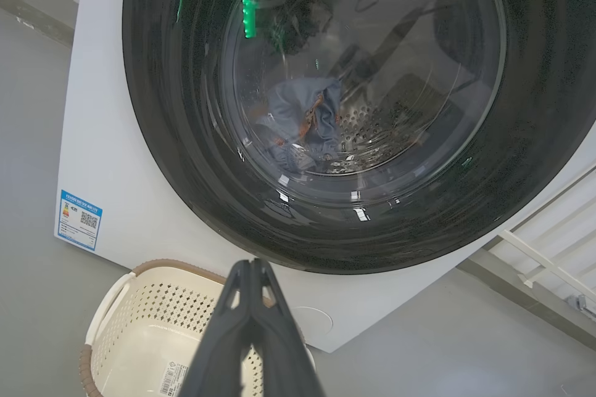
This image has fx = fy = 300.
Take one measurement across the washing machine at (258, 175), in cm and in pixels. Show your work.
True size ≈ 63.9 cm
Edges: (59, 175), (574, 175)
Apparent size = 574 - 59 = 515 px
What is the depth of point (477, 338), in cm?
92.4
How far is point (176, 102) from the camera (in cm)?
30.7
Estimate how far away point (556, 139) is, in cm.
27.9
